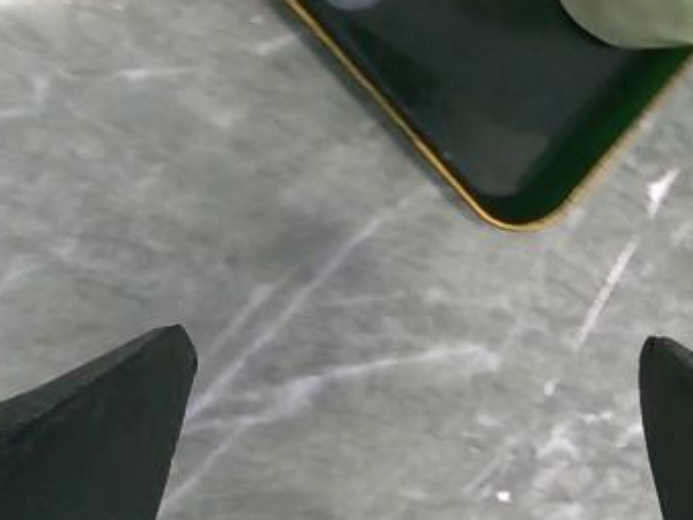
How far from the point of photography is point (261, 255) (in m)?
0.300

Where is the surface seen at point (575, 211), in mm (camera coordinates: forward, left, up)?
(346, -102, 22)

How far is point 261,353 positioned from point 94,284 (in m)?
0.066

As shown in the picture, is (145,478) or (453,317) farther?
(453,317)

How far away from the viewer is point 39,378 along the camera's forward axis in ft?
0.933

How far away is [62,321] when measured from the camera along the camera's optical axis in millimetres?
282

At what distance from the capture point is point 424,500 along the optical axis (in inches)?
14.00

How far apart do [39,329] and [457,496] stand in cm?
19.2

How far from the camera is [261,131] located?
0.289 metres

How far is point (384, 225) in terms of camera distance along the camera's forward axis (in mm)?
315

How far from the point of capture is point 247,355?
1.013 ft

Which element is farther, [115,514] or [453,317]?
[453,317]

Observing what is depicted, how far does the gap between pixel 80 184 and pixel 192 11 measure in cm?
6.8

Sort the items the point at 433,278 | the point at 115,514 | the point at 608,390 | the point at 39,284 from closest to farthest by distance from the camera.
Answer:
the point at 115,514 → the point at 39,284 → the point at 433,278 → the point at 608,390

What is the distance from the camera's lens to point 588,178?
0.315 metres

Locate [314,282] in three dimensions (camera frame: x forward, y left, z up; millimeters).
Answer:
(310, 11, -9)

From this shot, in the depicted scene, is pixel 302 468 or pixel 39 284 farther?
pixel 302 468

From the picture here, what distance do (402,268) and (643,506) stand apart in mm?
205

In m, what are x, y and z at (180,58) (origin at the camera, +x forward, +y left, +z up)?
(0.273, 0.055, 0.067)

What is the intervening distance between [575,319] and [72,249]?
0.216 m

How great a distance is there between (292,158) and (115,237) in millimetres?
67

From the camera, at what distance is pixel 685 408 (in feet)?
0.380

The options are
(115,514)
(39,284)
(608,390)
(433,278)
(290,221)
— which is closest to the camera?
(115,514)
